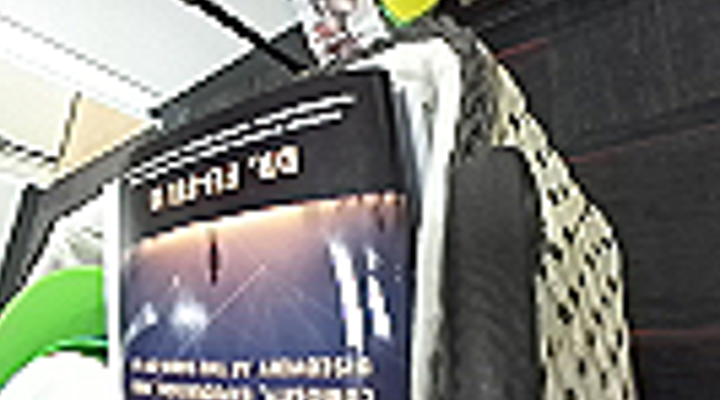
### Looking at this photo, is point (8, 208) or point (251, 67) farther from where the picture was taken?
Looks like point (8, 208).

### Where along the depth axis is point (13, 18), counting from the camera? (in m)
1.46 m.

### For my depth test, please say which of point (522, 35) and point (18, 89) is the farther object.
Point (18, 89) is further.

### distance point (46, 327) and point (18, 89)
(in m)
Roughly 2.82 m in a straight line.

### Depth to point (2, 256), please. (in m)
The depth is 2.50 m.

